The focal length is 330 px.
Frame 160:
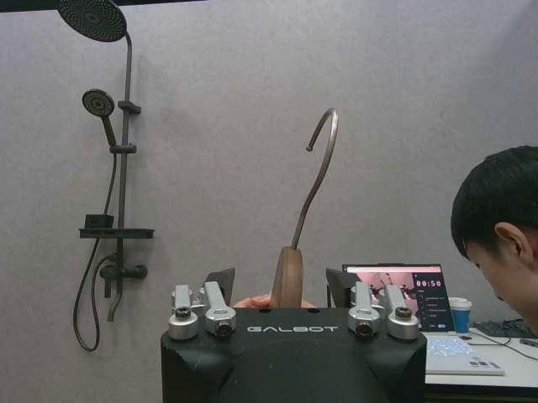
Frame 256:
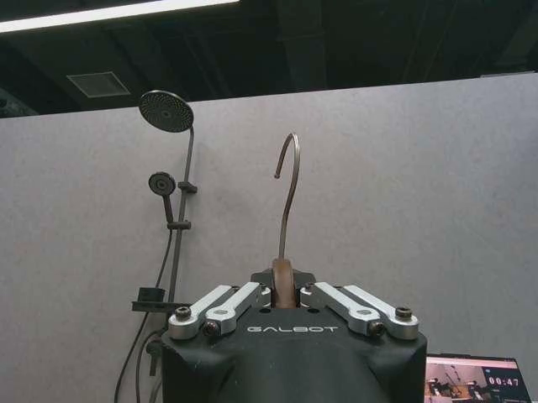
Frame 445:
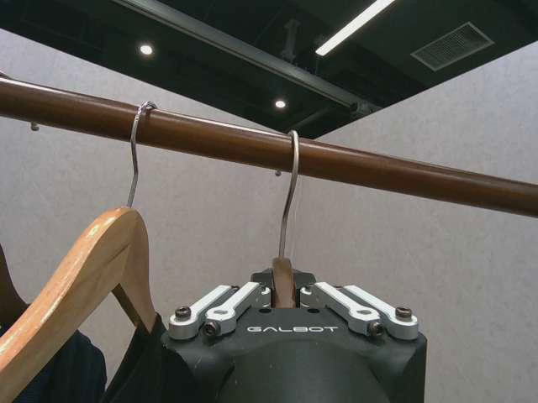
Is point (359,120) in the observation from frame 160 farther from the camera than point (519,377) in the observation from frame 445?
yes
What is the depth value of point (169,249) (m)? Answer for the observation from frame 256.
around 1.53 m
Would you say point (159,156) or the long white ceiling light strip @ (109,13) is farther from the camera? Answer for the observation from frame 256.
the long white ceiling light strip @ (109,13)
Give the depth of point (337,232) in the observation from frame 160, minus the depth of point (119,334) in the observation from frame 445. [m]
-0.32 m
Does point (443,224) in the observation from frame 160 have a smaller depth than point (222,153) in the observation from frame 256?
yes
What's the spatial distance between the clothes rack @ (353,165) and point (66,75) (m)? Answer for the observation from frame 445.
around 1.89 m
